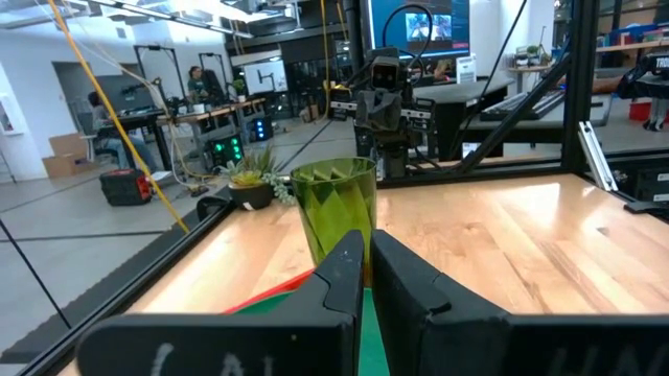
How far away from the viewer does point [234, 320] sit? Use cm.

3.6cm

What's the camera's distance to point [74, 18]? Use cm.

451.5cm

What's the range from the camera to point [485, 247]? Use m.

0.461m

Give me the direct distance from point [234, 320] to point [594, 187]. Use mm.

739mm

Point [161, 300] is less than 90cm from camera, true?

Yes

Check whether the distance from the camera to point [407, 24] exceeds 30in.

Yes

